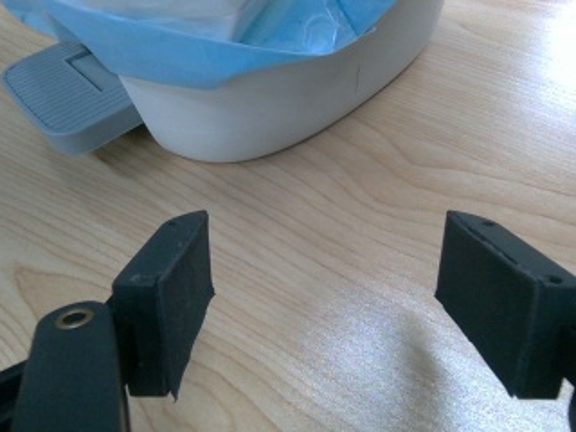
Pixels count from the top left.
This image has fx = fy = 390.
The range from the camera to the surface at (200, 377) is 4.7 inches.
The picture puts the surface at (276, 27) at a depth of 4.0 inches.
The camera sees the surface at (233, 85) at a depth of 5.0 inches.
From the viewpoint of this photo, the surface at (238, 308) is 5.1 inches away.
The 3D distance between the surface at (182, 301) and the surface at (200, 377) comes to 2.1 inches.
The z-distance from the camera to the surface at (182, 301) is 3.0 inches.
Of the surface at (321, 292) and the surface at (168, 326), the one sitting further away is the surface at (321, 292).
